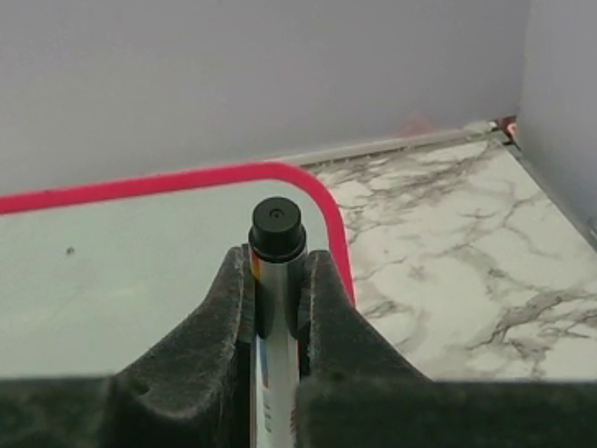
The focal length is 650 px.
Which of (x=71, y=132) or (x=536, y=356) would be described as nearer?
(x=536, y=356)

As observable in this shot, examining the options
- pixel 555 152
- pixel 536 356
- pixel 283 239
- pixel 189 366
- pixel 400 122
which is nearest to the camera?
pixel 189 366

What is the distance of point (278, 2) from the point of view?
560mm

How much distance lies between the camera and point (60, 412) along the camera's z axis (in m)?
0.034

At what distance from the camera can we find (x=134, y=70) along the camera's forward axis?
574 millimetres

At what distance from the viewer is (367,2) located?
1.890 ft

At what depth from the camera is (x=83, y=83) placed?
572 mm

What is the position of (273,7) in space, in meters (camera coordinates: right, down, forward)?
(-0.022, -0.192, 0.562)

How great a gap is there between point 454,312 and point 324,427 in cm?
45.6

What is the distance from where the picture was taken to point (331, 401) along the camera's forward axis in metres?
0.035

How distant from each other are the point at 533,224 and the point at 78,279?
0.431 meters

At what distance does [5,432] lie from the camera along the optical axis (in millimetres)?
33

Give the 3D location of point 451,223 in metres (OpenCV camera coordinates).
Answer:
(0.131, -0.001, 0.550)

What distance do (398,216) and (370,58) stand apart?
16.1 cm

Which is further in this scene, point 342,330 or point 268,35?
point 268,35

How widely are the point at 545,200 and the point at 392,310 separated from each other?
7.53 inches

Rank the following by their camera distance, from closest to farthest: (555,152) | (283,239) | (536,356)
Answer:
(283,239) → (536,356) → (555,152)

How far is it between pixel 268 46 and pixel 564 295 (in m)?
0.330

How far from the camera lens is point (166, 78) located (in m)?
0.584

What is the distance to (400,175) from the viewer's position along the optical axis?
61.1cm

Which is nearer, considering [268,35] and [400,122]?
[268,35]

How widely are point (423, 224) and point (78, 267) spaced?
391 millimetres

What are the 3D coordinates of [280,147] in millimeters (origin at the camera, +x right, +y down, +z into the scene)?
(-18, -78, 653)
